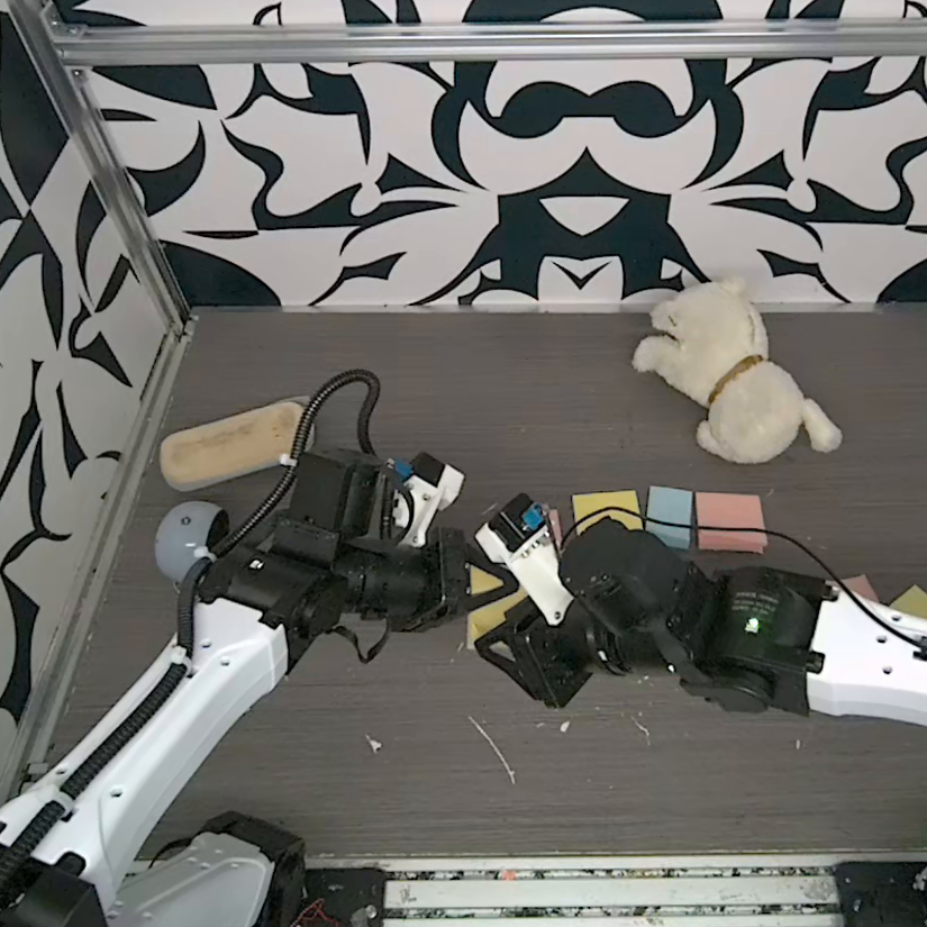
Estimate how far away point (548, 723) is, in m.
0.86
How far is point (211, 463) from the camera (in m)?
1.01
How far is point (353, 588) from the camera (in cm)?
65.9
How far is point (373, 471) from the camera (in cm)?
65.3
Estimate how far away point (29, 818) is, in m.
0.42
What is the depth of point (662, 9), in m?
0.94
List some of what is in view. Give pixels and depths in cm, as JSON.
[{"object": "white plush dog toy", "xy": [710, 343], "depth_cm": 105.4}]
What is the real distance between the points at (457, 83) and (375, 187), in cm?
18.4
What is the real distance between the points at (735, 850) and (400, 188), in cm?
83.5
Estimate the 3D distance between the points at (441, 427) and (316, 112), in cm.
41.1
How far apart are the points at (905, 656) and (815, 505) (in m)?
0.55
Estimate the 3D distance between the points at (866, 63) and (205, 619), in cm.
90.4
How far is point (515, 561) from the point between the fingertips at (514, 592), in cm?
14.3
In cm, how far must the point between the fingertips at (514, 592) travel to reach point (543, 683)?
16.0
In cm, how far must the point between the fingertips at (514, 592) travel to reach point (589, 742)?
20.2
